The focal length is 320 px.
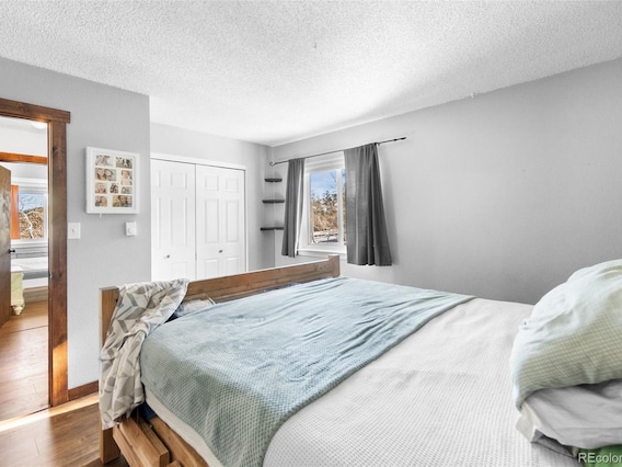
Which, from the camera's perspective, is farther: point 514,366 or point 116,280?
point 116,280

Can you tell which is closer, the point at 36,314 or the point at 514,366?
the point at 514,366

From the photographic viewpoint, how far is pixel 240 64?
223 cm

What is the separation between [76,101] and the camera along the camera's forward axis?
2382mm

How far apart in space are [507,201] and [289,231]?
96.0 inches

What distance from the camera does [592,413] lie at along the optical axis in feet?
2.32

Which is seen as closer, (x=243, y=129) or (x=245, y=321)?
(x=245, y=321)

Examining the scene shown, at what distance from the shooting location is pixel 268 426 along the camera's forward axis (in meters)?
0.86

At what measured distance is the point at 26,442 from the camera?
5.97 ft

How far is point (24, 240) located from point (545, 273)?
23.6 feet

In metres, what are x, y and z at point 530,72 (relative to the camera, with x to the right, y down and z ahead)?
(1.63, -1.20, 2.46)

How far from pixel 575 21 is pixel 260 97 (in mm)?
2153

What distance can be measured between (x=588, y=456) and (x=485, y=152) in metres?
2.60

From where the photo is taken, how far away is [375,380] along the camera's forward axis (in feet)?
3.48

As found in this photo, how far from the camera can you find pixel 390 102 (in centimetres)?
300

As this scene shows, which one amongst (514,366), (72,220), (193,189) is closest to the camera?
(514,366)

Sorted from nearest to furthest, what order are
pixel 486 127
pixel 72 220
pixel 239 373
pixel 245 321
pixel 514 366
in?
pixel 514 366 < pixel 239 373 < pixel 245 321 < pixel 72 220 < pixel 486 127

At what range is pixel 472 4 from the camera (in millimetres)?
1697

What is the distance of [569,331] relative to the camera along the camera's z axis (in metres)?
0.79

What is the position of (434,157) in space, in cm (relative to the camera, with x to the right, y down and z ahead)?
(117, -72, 310)

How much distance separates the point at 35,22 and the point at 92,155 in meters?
0.92

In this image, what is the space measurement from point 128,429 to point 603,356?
1.75m

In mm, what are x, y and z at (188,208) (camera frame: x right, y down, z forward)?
(-1449, -291, 3741)
